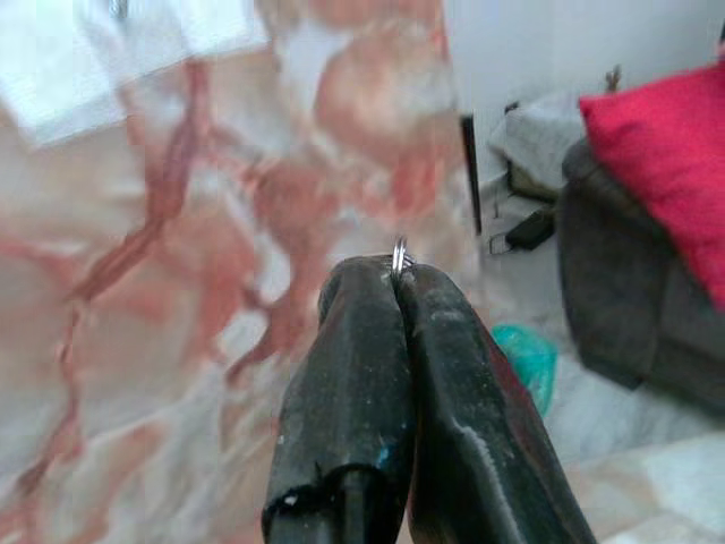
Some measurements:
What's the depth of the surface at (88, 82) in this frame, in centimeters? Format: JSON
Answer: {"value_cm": 16}
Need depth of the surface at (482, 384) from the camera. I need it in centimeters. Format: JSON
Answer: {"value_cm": 6}
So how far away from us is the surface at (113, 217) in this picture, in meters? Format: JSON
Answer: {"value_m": 0.17}
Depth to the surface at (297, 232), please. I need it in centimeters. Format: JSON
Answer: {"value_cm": 22}
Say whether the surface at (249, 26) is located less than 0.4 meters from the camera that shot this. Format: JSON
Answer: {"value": true}
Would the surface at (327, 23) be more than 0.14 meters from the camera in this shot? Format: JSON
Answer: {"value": true}
